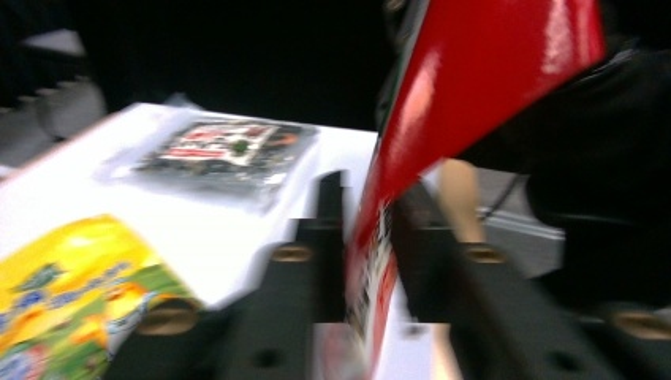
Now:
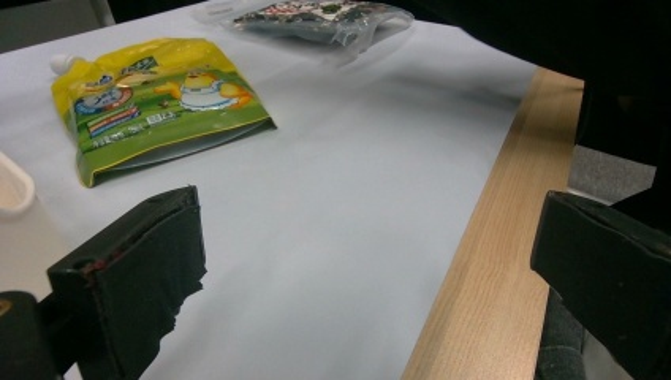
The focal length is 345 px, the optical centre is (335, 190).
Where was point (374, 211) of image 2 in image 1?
out of view
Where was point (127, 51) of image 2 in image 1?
[15, 261]
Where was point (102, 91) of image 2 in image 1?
[1, 354]
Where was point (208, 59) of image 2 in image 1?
[122, 251]
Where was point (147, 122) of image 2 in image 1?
out of view
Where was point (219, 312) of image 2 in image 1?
out of view
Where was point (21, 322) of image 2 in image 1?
on the gripper
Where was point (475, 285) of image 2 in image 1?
out of view
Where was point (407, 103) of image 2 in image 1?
hidden
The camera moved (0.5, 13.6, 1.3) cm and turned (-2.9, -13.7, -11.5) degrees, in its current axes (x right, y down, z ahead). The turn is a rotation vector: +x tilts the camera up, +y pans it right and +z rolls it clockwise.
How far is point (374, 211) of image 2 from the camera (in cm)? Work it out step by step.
In image 1: out of view, so can't triangulate
Depth by eye ≈ 20.8 cm
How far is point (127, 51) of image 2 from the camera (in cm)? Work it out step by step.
In image 1: (15, 261)
Lens distortion: small
Corrected for the turn = (15, 261) rotated by (2.9, 13.7, 11.5) degrees = (139, 186)
Parallax in y = 186 − 51 = 135 px
Pixels from centre = 186 − 190 = -4 px
Depth = (focal length × move down − pixels from centre × move ahead) ÷ parallax = (345 × 13.6 − (-4) × 1.3) ÷ 135 = (4692 − (-5.2)) ÷ 135 = 4697.2 ÷ 135 = 34.8 cm
